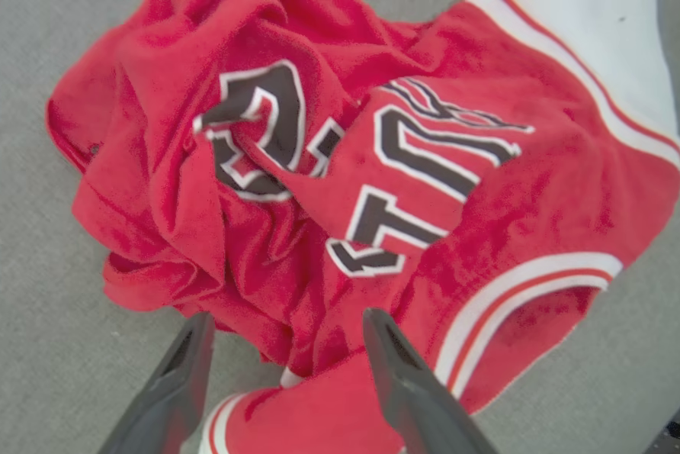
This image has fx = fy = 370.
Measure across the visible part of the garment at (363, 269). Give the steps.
Actual size ≈ 23.8 cm
Opposite edges: (104, 269), (620, 269)
Size in pixels = 620 - 104 = 516 px
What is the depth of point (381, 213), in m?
0.12
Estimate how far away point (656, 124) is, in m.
0.19
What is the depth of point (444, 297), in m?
0.17
